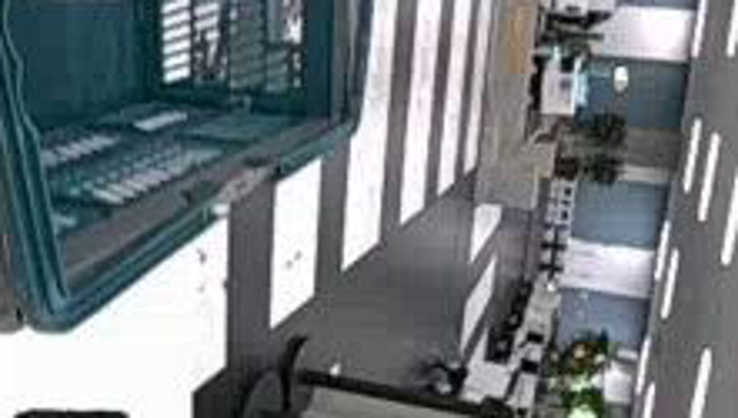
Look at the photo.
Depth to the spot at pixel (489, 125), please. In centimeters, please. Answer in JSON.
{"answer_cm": 666.8}
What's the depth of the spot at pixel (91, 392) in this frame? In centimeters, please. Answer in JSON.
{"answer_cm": 50.9}
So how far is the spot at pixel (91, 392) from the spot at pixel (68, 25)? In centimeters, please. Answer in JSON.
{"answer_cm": 24.8}
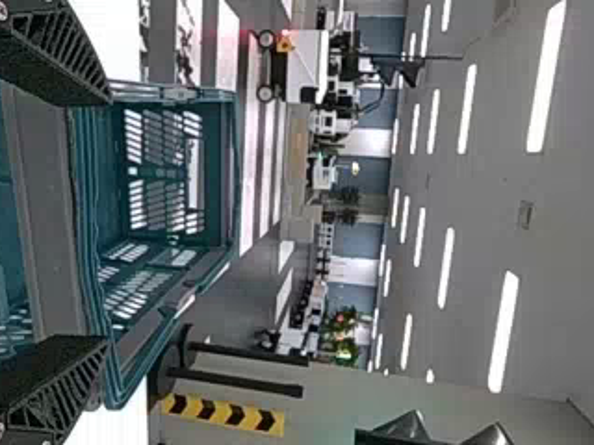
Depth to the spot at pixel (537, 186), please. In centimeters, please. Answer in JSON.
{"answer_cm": 371.7}
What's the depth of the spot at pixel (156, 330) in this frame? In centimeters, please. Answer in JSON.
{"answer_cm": 31.7}
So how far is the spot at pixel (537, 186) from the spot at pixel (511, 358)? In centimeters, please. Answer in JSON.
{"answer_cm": 159.3}
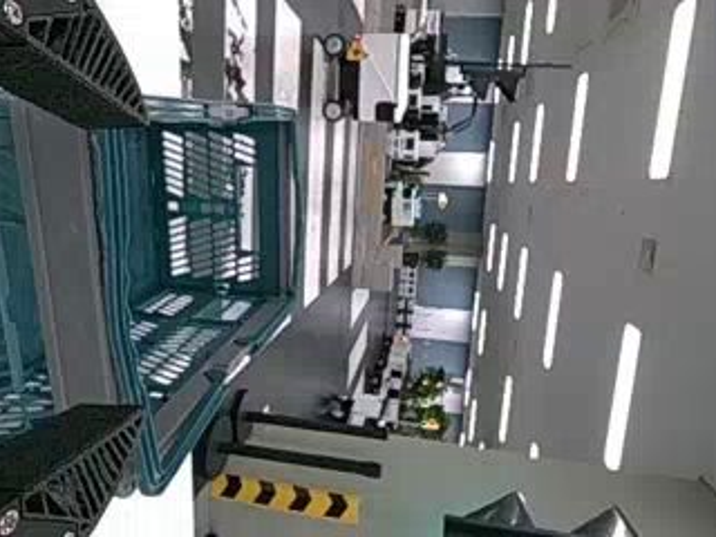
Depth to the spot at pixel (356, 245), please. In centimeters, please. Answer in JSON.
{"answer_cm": 685.1}
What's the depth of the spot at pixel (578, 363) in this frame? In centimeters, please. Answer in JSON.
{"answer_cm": 520.6}
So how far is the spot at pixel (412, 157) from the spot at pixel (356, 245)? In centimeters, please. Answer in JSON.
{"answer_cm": 315.4}
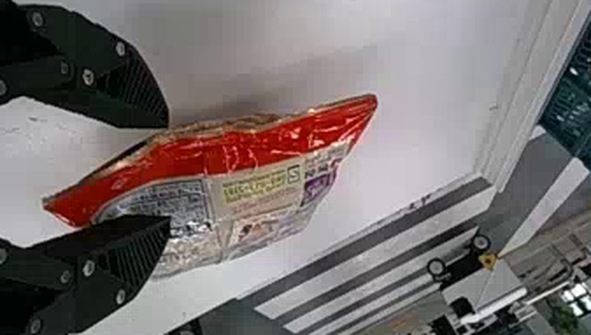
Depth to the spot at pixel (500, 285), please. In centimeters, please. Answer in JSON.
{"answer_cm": 387.3}
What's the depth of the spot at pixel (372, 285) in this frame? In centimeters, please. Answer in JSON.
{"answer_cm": 395.3}
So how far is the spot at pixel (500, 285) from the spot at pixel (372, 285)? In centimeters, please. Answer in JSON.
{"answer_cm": 129.5}
